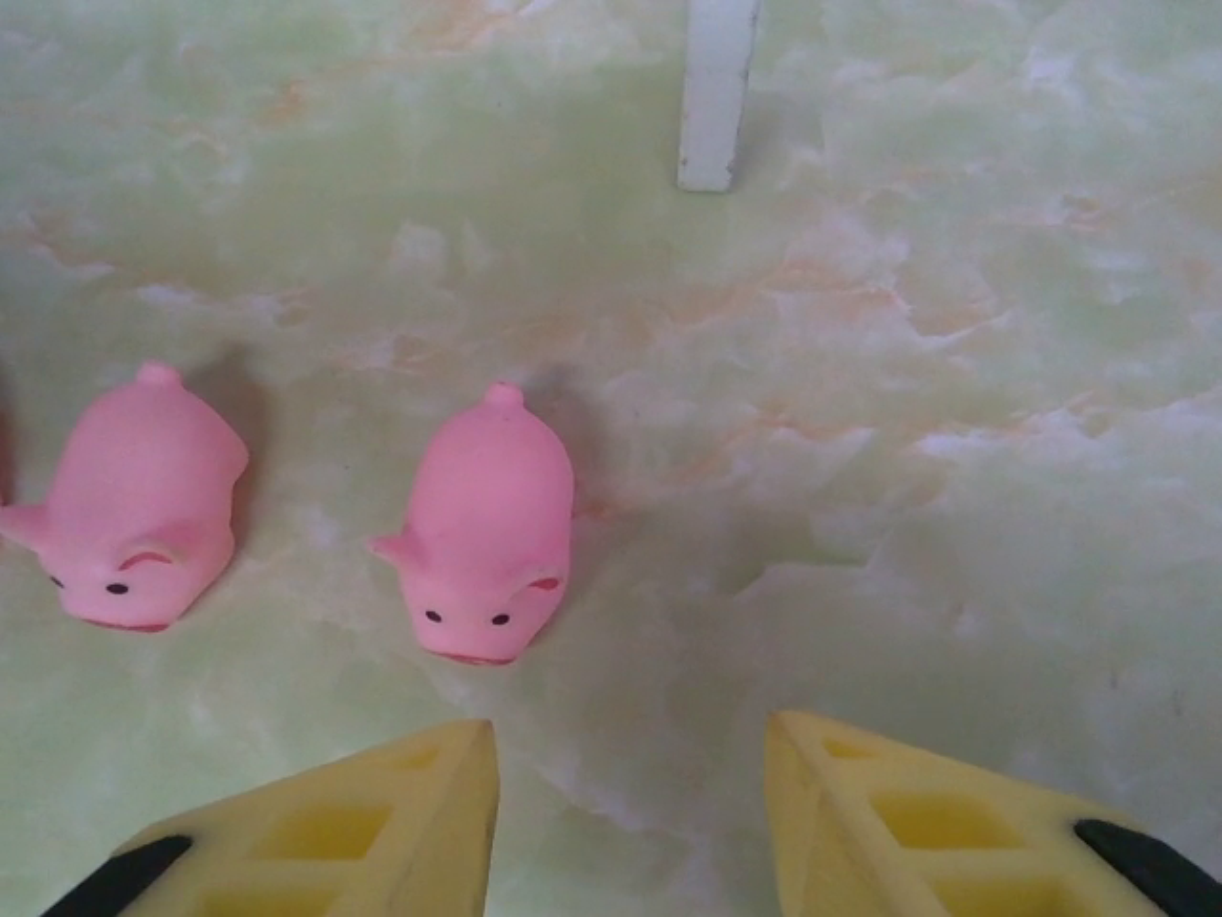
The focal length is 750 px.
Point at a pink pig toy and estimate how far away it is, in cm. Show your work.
Location: (128, 533)
Endpoints: (68, 438), (210, 580)
Apparent size = sqrt((210 - 68)**2 + (580 - 438)**2) = 201 px
True size ~ 3.6 cm
Distance = focal length * true size / apparent size = 750 * 3.6 / 201 = 13.4 cm
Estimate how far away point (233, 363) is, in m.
0.165
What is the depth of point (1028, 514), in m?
0.150
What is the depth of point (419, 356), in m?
0.164
